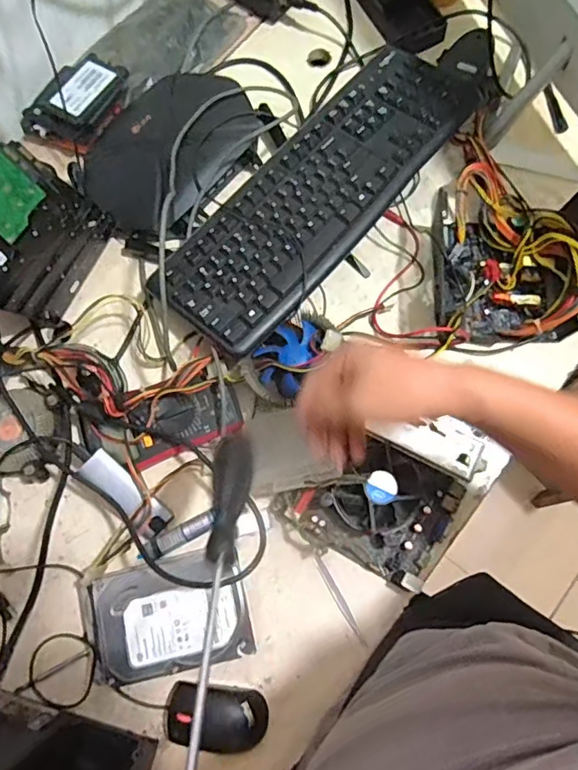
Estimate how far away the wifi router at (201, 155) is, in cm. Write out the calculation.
Edge pixels: (105, 214), (237, 82)
Actual size ≈ 22.9 cm
Apparent size = √((237 - 105)² + (214 - 82)²) = 187 px
Focal length ≈ 530 px
Depth = focal length · actual size / apparent size = 530 · 22.9 / 187 = 64.9 cm
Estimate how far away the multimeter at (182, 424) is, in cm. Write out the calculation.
Edge pixels: (106, 450), (237, 397)
Actual size ≈ 15.5 cm
Apparent size = √((237 - 106)² + (450 - 397)²) = 141 px
Depth = focal length · actual size / apparent size = 530 · 15.5 / 141 = 58.3 cm
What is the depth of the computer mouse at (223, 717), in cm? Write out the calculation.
Edge pixels: (166, 712), (268, 724)
Actual size ≈ 10.1 cm
Apparent size = √((268 - 166)² + (724 - 712)²) = 103 px
Depth = focal length · actual size / apparent size = 530 · 10.1 / 103 = 52.0 cm
